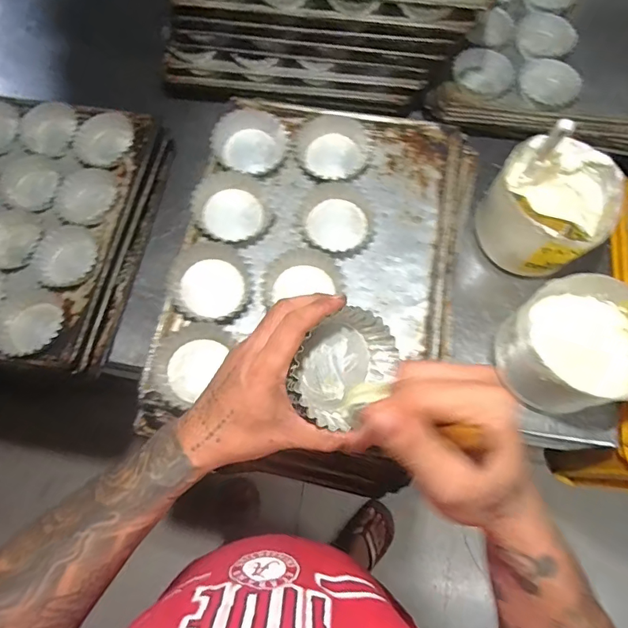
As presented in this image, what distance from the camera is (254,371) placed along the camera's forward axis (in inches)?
13.41

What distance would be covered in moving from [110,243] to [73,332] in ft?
0.486

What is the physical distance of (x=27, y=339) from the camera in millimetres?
664

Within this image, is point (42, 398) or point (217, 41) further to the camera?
point (42, 398)

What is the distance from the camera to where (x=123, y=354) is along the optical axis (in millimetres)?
742

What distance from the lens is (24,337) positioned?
663 mm

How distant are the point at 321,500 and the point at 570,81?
125.9 centimetres

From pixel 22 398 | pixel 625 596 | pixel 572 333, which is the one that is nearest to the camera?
pixel 572 333

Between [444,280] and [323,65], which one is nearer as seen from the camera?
[444,280]

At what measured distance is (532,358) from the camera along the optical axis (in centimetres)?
58.8

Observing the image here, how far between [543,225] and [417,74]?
34.5 cm

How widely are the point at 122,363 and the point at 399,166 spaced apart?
0.531 metres

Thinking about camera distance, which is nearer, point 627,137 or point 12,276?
point 12,276

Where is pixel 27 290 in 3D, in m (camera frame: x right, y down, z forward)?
(-0.425, -0.035, 0.672)

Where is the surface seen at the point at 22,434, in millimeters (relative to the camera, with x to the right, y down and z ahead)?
(-1048, 432, 1632)

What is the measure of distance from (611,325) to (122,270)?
0.748 meters

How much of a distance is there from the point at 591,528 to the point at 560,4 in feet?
4.950

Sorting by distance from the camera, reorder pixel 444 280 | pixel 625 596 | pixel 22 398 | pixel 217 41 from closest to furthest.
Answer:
pixel 444 280, pixel 217 41, pixel 625 596, pixel 22 398

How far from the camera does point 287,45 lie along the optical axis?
73.0cm

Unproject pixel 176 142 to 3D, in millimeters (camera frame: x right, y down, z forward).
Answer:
(-253, -316, 836)

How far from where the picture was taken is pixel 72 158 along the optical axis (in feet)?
2.488

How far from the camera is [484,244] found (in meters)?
0.749

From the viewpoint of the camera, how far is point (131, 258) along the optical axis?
2.459ft
